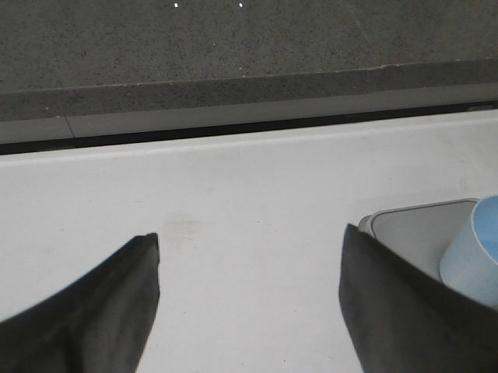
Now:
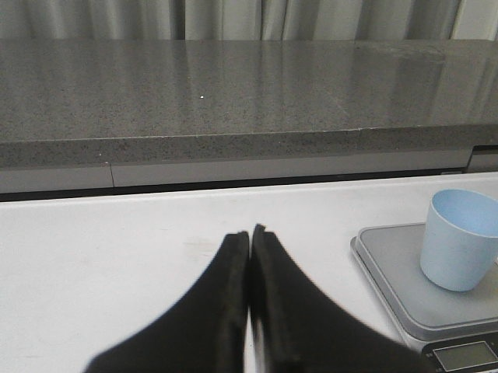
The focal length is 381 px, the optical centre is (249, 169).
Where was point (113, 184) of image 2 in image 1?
[72, 135]
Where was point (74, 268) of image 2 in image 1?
[35, 262]
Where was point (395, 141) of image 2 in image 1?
[424, 79]
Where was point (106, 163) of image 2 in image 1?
[58, 116]
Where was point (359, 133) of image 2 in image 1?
[382, 71]
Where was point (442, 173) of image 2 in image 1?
[470, 109]
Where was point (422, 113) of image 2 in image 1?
[463, 37]
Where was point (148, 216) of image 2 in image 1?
[119, 182]
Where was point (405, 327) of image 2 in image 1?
hidden
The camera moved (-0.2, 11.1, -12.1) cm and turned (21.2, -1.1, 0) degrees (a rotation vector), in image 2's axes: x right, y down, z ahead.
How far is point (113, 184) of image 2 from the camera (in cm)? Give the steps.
In image 1: (72, 135)
Lens distortion: small
With the camera's turn undone = (72, 135) rotated by (-21.2, 1.1, 0) degrees = (75, 279)
Parallax in y = 279 - 184 = 95 px
Pixels from centre = 279 - 169 = 110 px
Depth = (focal length * move down - pixels from centre * move ahead) / parallax = (381 * 11.1 - 110 * (-12.1)) / 95 = (4229.1 - (-1331)) / 95 = 5560.1 / 95 = 58.5 cm
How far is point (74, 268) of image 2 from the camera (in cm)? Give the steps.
In image 1: (35, 262)
Lens distortion: small
With the camera's turn undone = (35, 262) rotated by (-21.2, 1.1, 0) degrees = (7, 433)
Parallax in y = 433 - 268 = 165 px
Pixels from centre = 433 - 169 = 264 px
Depth = (focal length * move down - pixels from centre * move ahead) / parallax = (381 * 11.1 - 264 * (-12.1)) / 165 = (4229.1 - (-3194.4)) / 165 = 7423.5 / 165 = 45.0 cm
